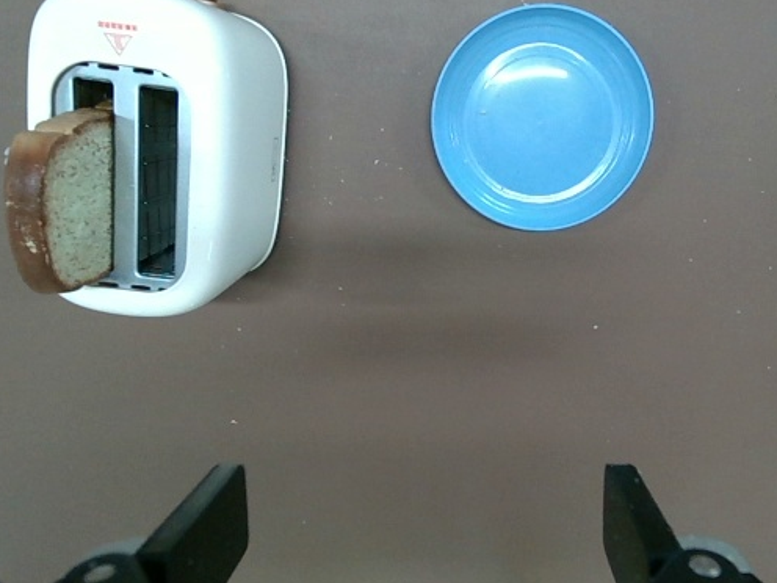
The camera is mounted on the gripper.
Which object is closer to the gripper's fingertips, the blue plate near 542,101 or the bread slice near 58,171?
the bread slice
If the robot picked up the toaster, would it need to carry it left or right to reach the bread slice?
left
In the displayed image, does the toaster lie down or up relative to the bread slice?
up
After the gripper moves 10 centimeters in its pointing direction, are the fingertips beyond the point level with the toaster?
no
